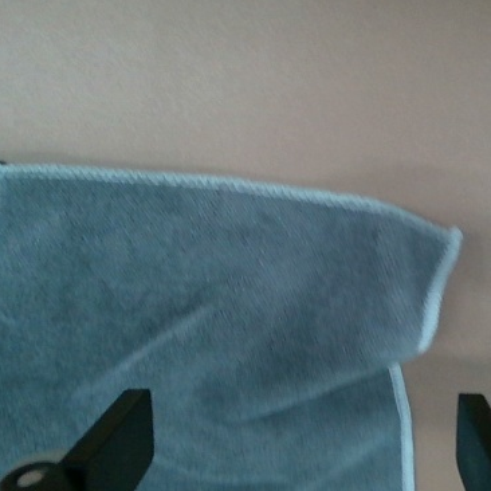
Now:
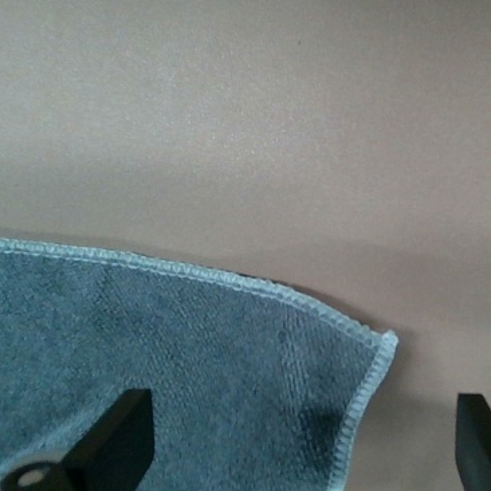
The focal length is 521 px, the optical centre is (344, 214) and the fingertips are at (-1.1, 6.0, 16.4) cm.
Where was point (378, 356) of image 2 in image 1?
[450, 247]
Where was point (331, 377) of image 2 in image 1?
[416, 263]
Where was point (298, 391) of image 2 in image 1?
[393, 274]
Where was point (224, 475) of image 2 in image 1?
[331, 344]
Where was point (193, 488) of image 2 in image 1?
[302, 358]
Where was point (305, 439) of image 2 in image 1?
[403, 306]
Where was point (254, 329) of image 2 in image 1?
[345, 234]
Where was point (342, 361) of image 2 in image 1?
[423, 252]
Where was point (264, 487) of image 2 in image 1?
[372, 345]
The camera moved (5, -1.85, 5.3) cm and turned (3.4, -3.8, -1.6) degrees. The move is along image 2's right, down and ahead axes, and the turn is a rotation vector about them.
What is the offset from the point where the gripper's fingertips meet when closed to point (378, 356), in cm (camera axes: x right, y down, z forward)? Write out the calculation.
Same point in image 1: (450, 247)
Lens distortion: small
Corrected for the turn = (450, 247) rotated by (-3.4, 3.8, 1.6) degrees = (486, 282)
Shift in x = 486 − 378 = 108 px
Pixels from centre = 486 − 344 = 142 px
Depth = (focal length × move right − pixels from centre × move ahead) / shift = (521 × 5 − 142 × 5.3) / 108 = (2605 − 752.6) / 108 = 1852.4 / 108 = 17.2 cm
Right of the camera = (x − centre x) × depth / focal length = (378 − 344) × 17.2 / 521 = 1.1 cm
Down from the camera = (y − centre y) × depth / focal length = (356 − 214) × 17.2 / 521 = 4.7 cm
From the fingertips = (right, down, depth) − fingertips = (1.1, 4.7, 17.2) − (-1.1, 6.0, 16.4) = (2.2, -1.3, 0.8) cm
Between the fingers? maybe
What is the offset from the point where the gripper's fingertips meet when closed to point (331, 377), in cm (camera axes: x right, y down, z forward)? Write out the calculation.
Same point in image 1: (416, 263)
Lens distortion: small
Corrected for the turn = (416, 263) rotated by (-3.4, 3.8, 1.6) degrees = (450, 298)
Shift in x = 450 − 331 = 119 px
Pixels from centre = 450 − 344 = 106 px
Depth = (focal length × move right − pixels from centre × move ahead) / shift = (521 × 5 − 106 × 5.3) / 119 = (2605 − 561.8) / 119 = 2043.2 / 119 = 17.2 cm
Right of the camera = (x − centre x) × depth / focal length = (331 − 344) × 17.2 / 521 = -0.4 cm
Down from the camera = (y − centre y) × depth / focal length = (377 − 214) × 17.2 / 521 = 5.4 cm
From the fingertips = (right, down, depth) − fingertips = (-0.4, 5.4, 17.2) − (-1.1, 6.0, 16.4) = (0.7, -0.6, 0.8) cm
Between the fingers? maybe
